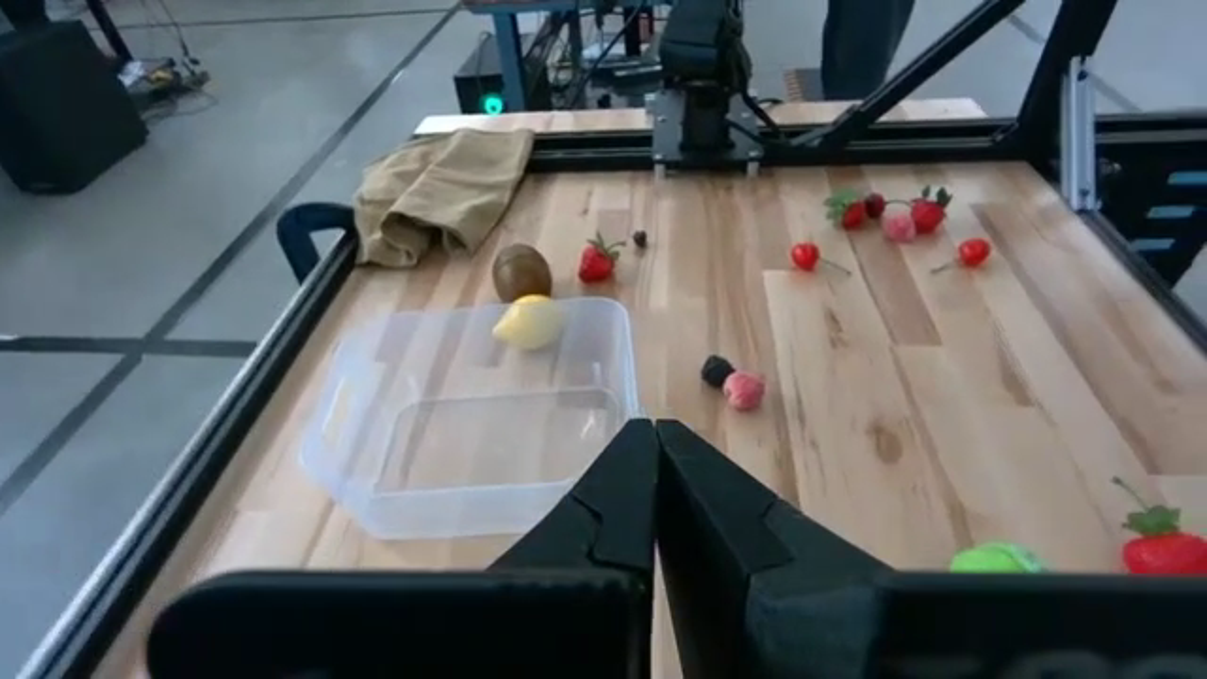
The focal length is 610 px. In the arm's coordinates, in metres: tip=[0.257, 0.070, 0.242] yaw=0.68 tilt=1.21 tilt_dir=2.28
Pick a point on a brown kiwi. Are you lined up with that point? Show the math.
Brown kiwi: pixel (521, 274)
Spot straight below the gripper: below the picture
Gap right in the picture ≈ -0.103 m
Gap up in the picture ≈ 0.375 m
Picture right, in the arm's axes = (cos(yaw), sin(yaw)) = (cos(0.68), sin(0.68)) = (0.778, 0.629)
Picture up, in the arm's axes = (-sin(yaw), cos(yaw)) = (-0.629, 0.778)
Move = gap right * picture right + gap up * picture up = -0.103 * (0.778, 0.629) + 0.375 * (-0.629, 0.778) = (-0.316, 0.227) m
New position = tip + move = (0.257, 0.070) + (-0.316, 0.227) = (-0.059, 0.297) m
Length of the move = sqrt((-0.316)^2 + 0.227^2) = 0.389 m
Lined up (within 0.02 m)? 0.389 >= 0.02, so no
